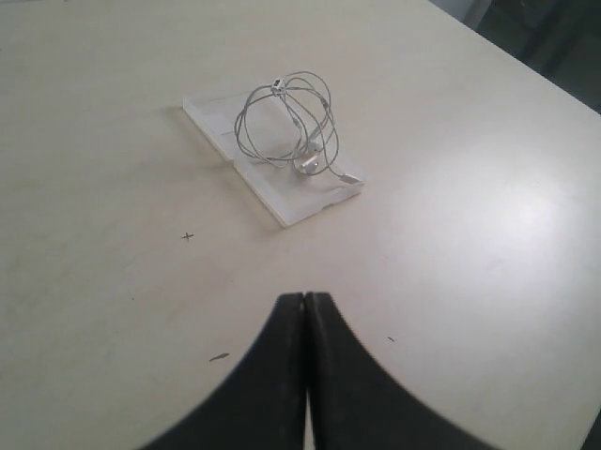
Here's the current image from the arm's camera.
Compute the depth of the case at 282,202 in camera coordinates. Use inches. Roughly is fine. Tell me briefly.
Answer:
The case at 282,202 lies at roughly 17 inches from the camera.
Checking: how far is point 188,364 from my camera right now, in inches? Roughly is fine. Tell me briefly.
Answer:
In this image, the depth of point 188,364 is roughly 12 inches.
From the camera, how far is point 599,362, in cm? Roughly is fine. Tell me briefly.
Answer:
The estimated depth of point 599,362 from the camera is 41 centimeters.
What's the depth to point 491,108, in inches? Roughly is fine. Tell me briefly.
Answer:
From the lens, point 491,108 is about 26 inches away.
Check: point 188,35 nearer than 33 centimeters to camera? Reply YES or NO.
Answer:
NO
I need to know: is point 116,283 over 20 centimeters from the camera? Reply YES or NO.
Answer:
YES
